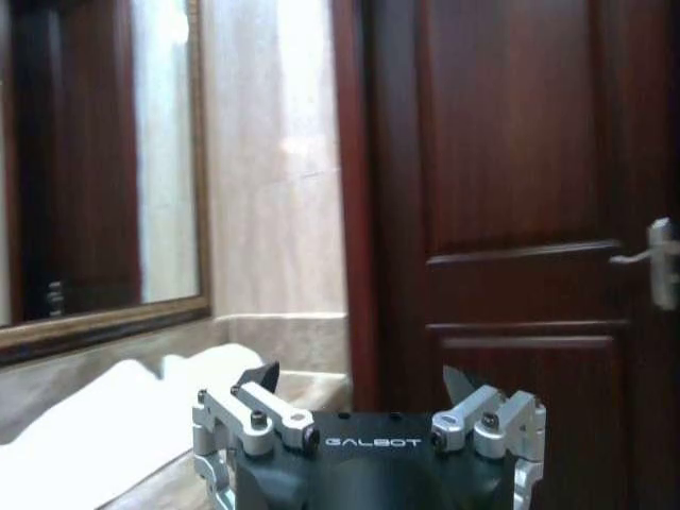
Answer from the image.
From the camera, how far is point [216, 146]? Close to 105.0cm.
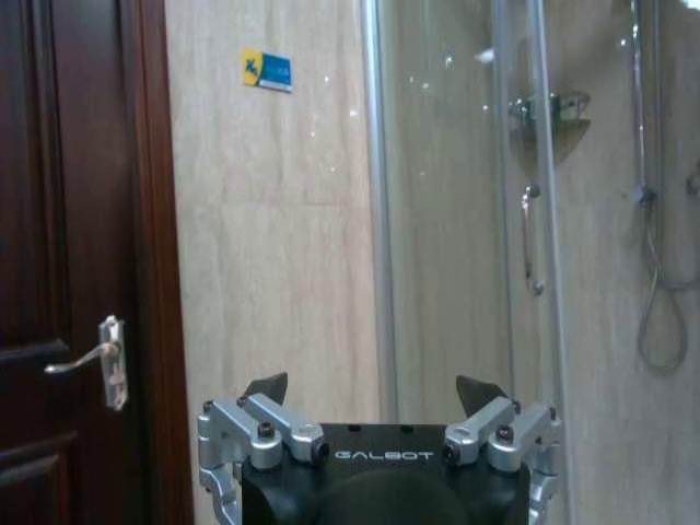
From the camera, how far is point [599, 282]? Close to 126.9cm.
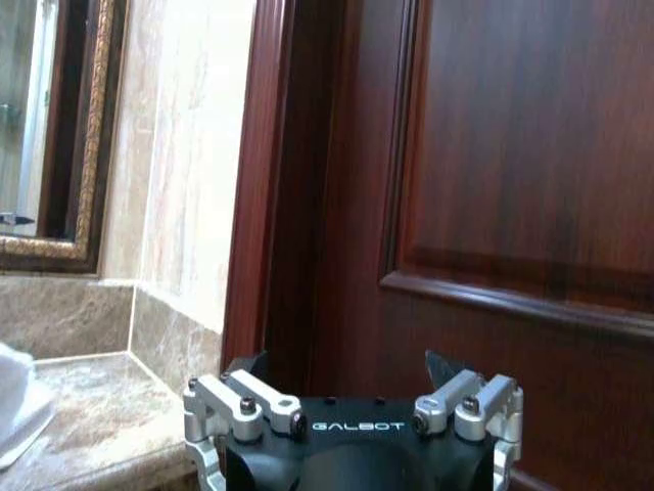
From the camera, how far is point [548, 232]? Close to 33.9cm.
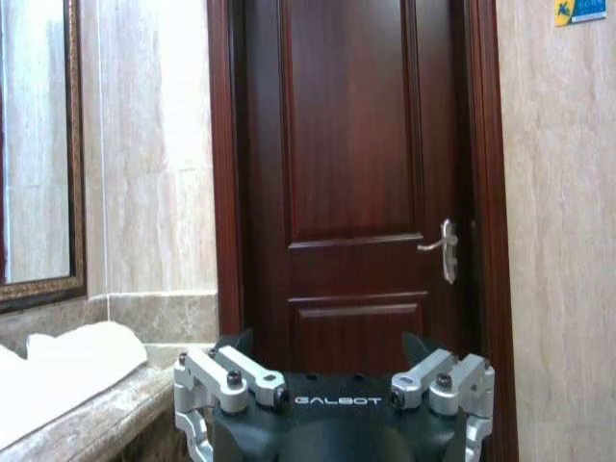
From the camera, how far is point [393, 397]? Close to 12.0cm.
